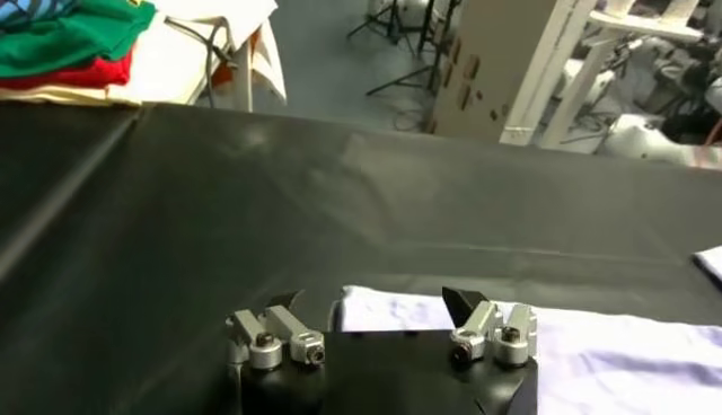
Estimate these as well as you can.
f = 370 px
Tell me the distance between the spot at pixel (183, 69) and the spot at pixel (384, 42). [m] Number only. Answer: 2.807
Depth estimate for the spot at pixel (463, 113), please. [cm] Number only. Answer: 152.1
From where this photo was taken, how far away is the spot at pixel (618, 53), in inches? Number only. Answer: 70.3
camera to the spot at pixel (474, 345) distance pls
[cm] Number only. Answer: 15.5
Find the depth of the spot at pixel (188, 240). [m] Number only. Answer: 0.269
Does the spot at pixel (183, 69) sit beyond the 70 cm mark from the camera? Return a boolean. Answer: false
